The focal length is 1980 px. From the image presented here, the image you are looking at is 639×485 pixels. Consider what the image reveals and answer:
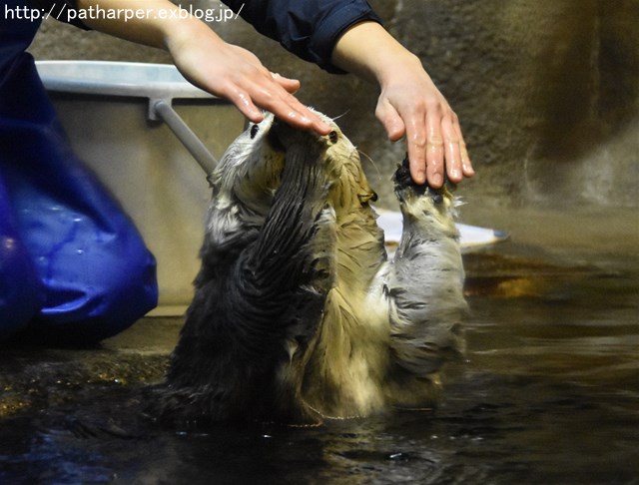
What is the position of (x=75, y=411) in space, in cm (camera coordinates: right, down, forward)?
(-56, 39, 451)

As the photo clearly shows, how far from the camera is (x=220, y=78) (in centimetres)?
387

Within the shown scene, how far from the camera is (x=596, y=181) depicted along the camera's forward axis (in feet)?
38.7

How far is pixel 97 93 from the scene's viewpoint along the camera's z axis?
5.78 metres

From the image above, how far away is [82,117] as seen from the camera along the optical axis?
5822 millimetres

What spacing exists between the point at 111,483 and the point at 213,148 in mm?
2791

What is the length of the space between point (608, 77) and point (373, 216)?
7.69 metres

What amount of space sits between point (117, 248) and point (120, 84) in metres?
0.71

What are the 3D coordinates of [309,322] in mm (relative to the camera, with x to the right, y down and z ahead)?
(-21, 163, 3999)

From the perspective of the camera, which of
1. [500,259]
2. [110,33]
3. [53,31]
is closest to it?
[110,33]

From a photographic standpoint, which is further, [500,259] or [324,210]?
[500,259]

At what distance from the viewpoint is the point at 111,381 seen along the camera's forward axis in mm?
4944

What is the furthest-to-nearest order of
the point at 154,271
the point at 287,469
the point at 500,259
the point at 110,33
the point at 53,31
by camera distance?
the point at 53,31
the point at 500,259
the point at 154,271
the point at 110,33
the point at 287,469

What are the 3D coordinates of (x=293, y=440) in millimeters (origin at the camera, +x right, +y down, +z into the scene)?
(-54, 404, 4029)

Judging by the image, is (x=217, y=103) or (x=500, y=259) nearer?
(x=217, y=103)

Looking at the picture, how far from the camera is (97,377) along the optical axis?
4914 mm

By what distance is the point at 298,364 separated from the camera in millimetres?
4078

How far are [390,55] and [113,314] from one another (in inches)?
48.7

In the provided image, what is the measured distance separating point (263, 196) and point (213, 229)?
0.54ft

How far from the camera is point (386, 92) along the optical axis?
4.23 meters

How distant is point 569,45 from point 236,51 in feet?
26.0

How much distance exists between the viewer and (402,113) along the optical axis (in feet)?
13.6

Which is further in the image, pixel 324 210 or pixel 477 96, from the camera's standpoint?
pixel 477 96
